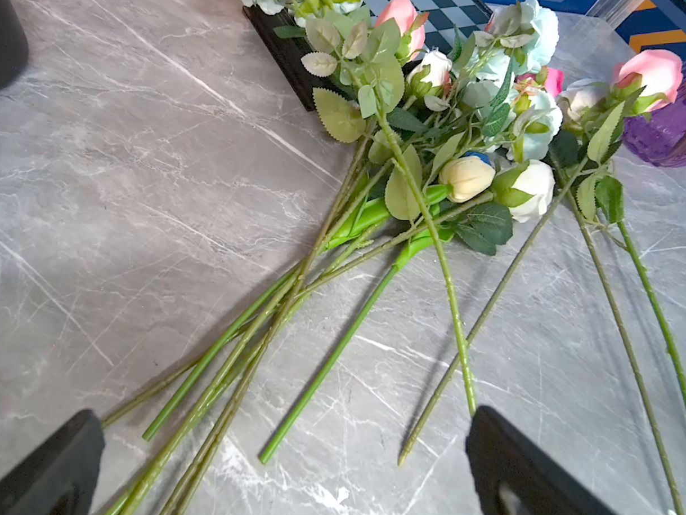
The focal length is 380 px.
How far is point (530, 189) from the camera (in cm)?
33.4
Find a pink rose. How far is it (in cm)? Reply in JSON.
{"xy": [654, 63], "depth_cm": 39.0}
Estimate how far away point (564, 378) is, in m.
0.302
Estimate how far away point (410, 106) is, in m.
0.383
